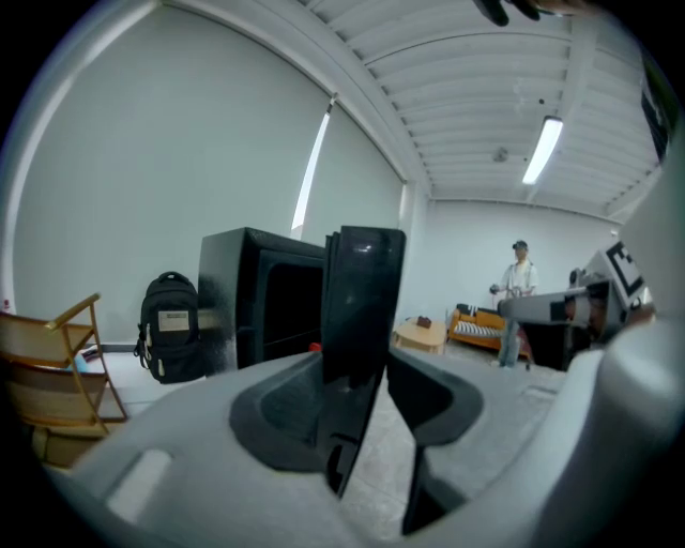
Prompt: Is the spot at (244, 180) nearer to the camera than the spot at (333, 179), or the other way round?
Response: The spot at (244, 180).

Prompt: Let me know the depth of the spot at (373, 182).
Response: 1.73 meters.

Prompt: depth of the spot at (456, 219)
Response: 2.81 meters.

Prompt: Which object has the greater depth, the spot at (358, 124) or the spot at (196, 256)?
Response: The spot at (358, 124).

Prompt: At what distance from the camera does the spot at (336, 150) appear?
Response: 1.23 meters.

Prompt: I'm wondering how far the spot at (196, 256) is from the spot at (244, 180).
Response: 0.50 meters.

